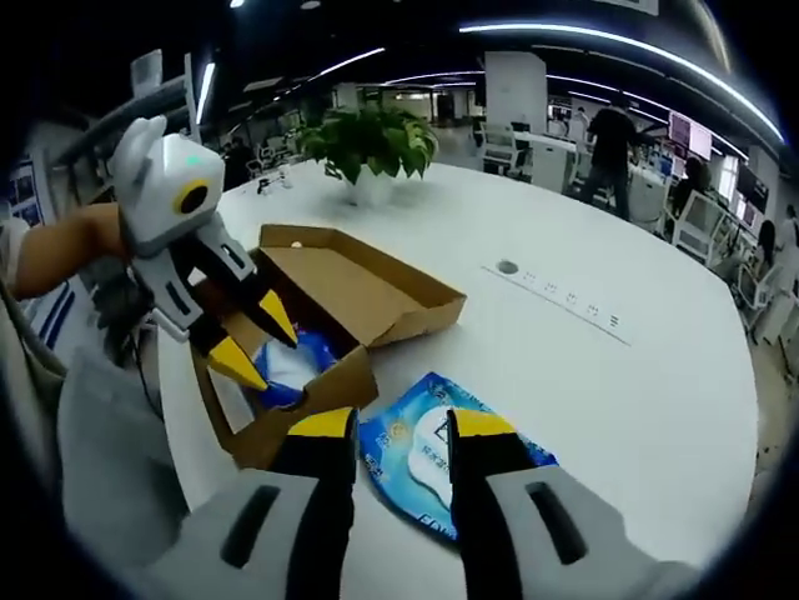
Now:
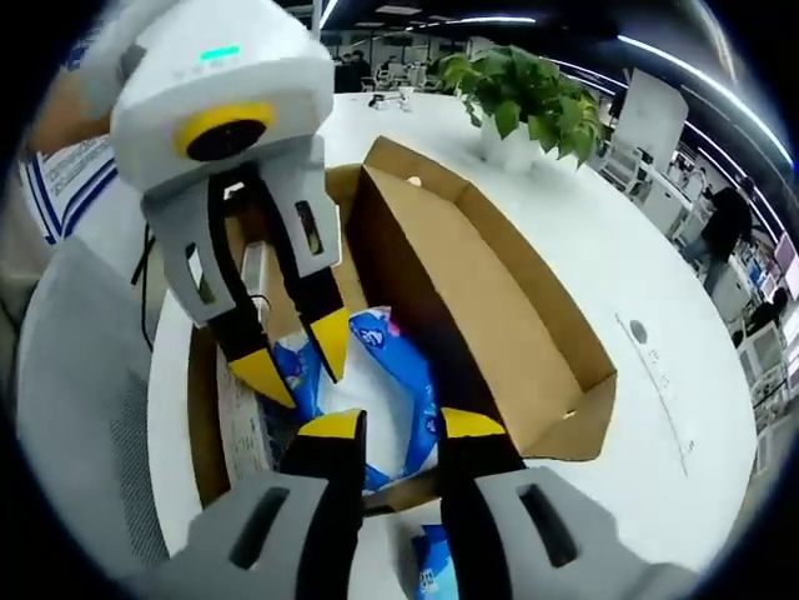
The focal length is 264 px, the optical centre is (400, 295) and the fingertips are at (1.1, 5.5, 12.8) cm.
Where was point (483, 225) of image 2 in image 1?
[351, 253]
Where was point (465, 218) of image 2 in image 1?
[338, 254]
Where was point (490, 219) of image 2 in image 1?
[353, 247]
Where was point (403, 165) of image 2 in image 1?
[285, 238]
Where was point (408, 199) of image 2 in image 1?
[294, 259]
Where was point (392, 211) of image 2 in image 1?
[281, 269]
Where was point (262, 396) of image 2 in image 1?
[242, 382]
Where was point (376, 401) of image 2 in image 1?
[305, 370]
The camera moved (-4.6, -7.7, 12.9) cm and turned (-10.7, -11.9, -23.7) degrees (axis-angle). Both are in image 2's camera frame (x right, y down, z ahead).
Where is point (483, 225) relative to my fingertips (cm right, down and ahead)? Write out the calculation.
Same point in image 1: (351, 253)
Lens distortion: too large to triangulate
Estimated depth ≈ 31.2 cm
Right of the camera ≈ 10.5 cm
Down from the camera ≈ -8.8 cm
Offset = (right, down, depth) - fingertips = (10.5, -8.8, 31.2) - (1.1, 5.5, 12.8) = (9.4, -14.3, 18.4) cm
Between the fingers? no
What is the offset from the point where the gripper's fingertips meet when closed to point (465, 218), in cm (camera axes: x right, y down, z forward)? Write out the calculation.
Same point in image 1: (338, 254)
Lens distortion: too large to triangulate
Estimated depth ≈ 32.6 cm
Right of the camera ≈ 8.4 cm
Down from the camera ≈ -10.1 cm
Offset = (right, down, depth) - fingertips = (8.4, -10.1, 32.6) - (1.1, 5.5, 12.8) = (7.3, -15.6, 19.8) cm
Between the fingers? no
